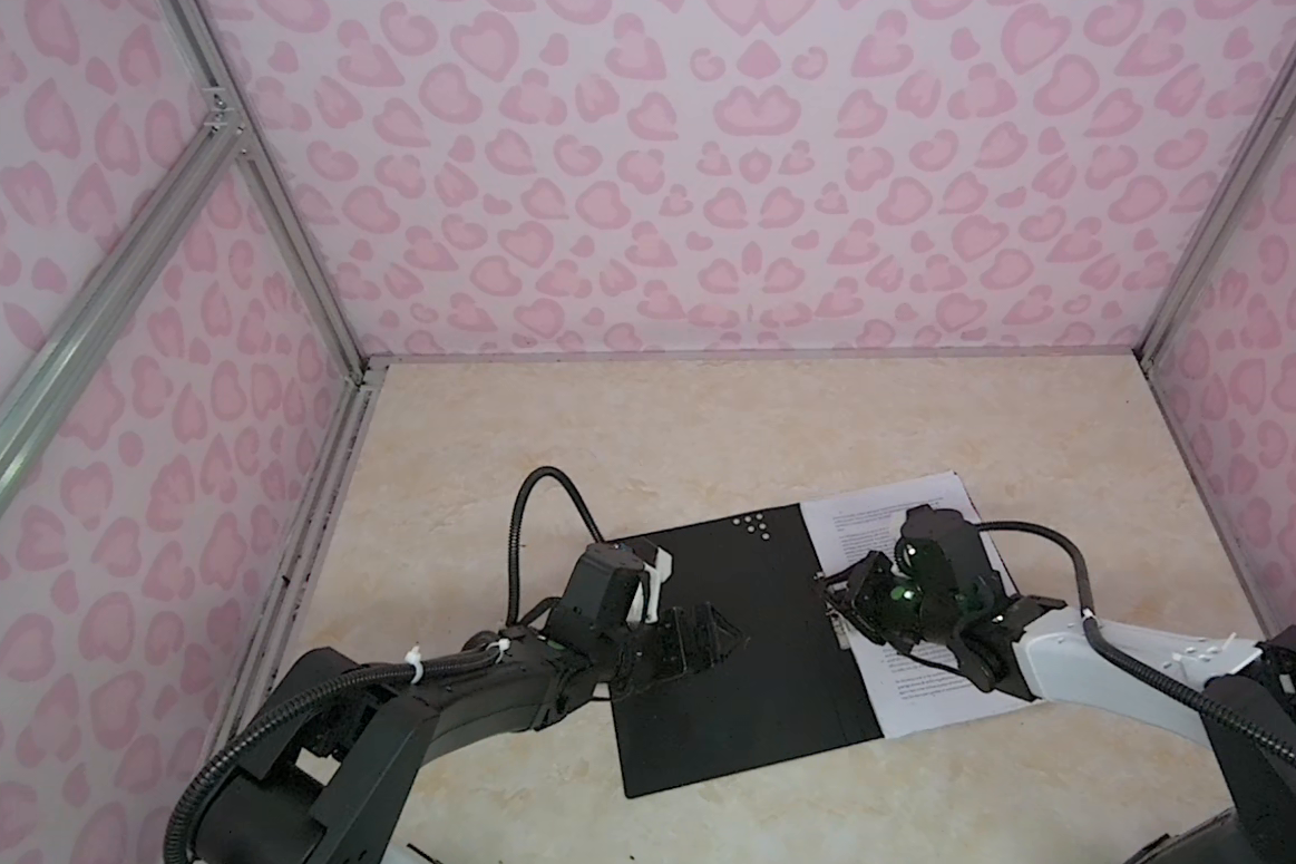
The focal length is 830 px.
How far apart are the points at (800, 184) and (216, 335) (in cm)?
71.9
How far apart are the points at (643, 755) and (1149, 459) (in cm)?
76.8
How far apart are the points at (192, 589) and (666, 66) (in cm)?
78.2
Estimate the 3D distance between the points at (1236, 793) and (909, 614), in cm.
32.3
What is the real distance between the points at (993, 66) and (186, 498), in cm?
101.7
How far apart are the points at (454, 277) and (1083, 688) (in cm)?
92.7
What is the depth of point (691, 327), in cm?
123.4
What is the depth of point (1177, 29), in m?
0.914
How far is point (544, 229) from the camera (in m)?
1.106
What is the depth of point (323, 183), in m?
1.042
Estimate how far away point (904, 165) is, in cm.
103.9
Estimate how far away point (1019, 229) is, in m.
1.117
